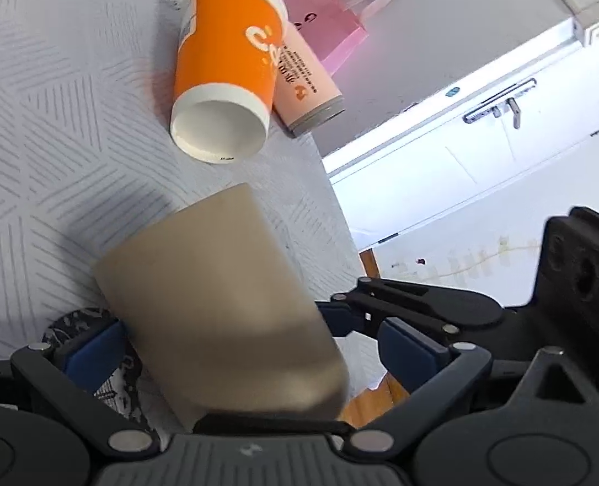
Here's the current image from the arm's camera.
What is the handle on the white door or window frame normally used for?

It is normally used to open, close or latch the frame.

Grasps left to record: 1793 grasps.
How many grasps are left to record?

There are 1793 grasps left to record.

Checking: how far is the spot at pixel <250, 312> from the spot at pixel <336, 283>, in cm? Return JSON.

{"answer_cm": 20.4}

Between the plain beige cup near <216, 300> and the spot at pixel <274, 339>, how far is it, in cm? Return JSON.

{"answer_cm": 2.5}

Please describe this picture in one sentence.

A black gripper with dark blue pads is around a plain beige cup-like object on a patterned pale surface, with an orange cup and a pink container nearby and a white frame with a handle in the background.

how much farther is the spot at pixel <336, 283> compared to the spot at pixel <274, 339>
[cm] Return JSON.

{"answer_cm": 19.6}

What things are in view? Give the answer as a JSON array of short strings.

["black gripper", "beige cup-like object", "orange and white cup", "pink cylindrical container", "bright pink item", "patterned pale surface", "white frame with a handle"]

